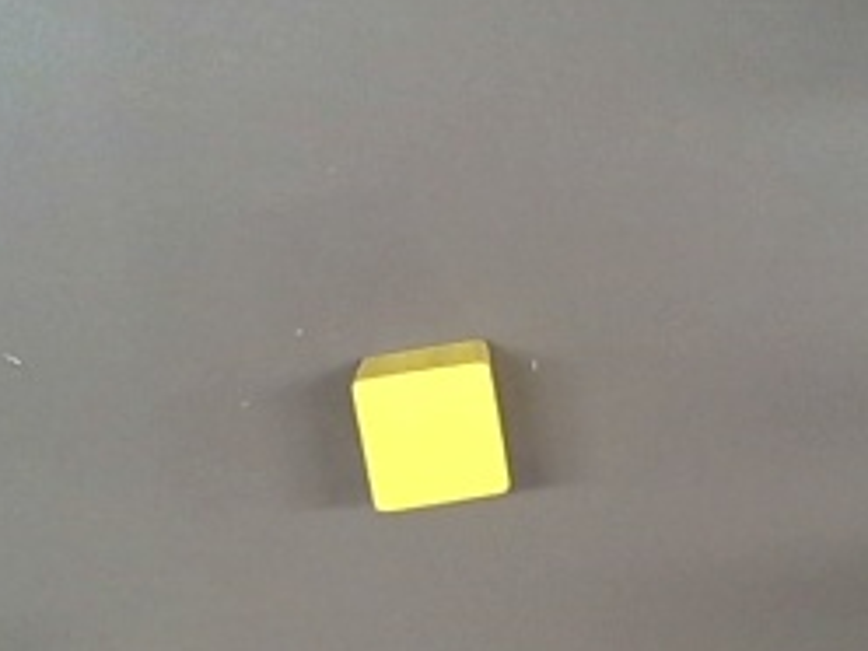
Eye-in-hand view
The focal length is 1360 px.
* **the yellow block near x=432, y=432 width estimate:** 4.8 centimeters
